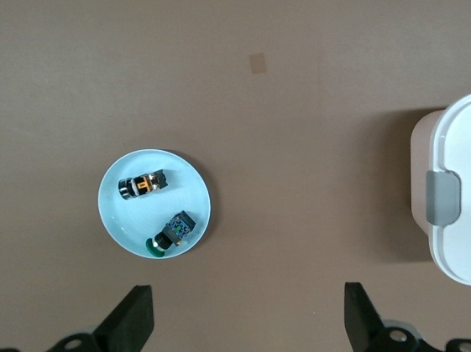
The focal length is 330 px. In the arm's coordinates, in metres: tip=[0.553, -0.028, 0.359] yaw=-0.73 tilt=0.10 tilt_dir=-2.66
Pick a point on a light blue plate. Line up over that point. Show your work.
Light blue plate: pixel (135, 220)
Spot straight below the gripper: (272, 163)
Offset right in the picture ≈ -0.233 m
Offset up in the picture ≈ -0.090 m
Picture right, in the arm's axes = (cos(yaw), sin(yaw)) = (cos(-0.73), sin(-0.73)) = (0.745, -0.667)
Picture up, in the arm's axes = (-sin(yaw), cos(yaw)) = (0.667, 0.745)
Move = offset right × picture right + offset up × picture up = -0.233 × (0.745, -0.667) + (-0.090) × (0.667, 0.745) = (-0.234, 0.088) m
New position = tip + move = (0.553, -0.028) + (-0.234, 0.088) = (0.319, 0.060) m
Distance to move = √((-0.234)² + 0.088²) = 0.250 m
Lined up before the move (within 0.02 m)? 0.250 ≥ 0.02, so no
